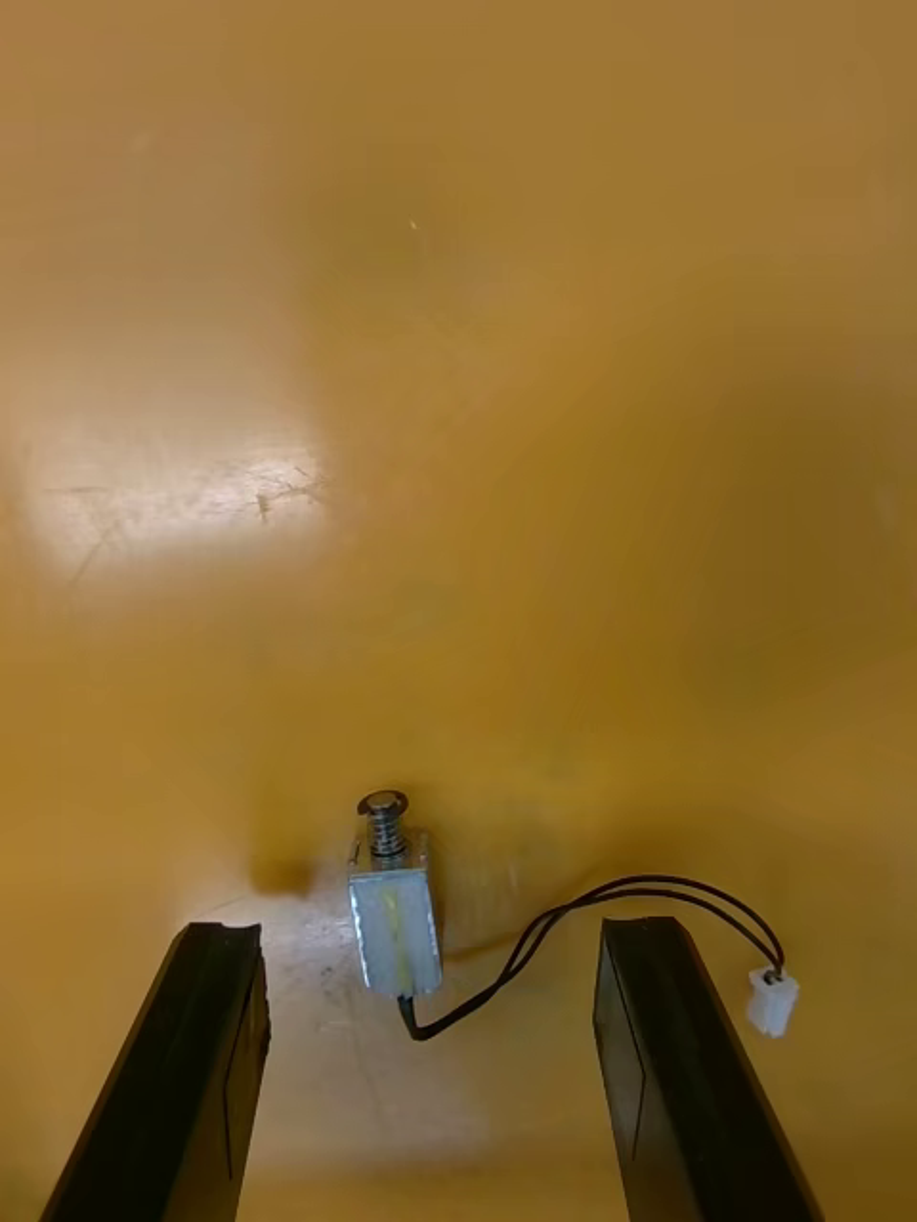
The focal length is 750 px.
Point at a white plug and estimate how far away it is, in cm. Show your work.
Pixel: (768, 999)
Endpoints: (770, 1037), (774, 970)
Size in pixels = √((774 − 770)² + (1037 − 970)²) = 67 px
Actual size ≈ 1.0 cm
Depth = focal length × actual size / size in pixels = 750 × 1.0 / 67 = 11.2 cm
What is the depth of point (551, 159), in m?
0.092
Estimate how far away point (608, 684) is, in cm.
10.6
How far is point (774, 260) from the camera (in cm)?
9.3
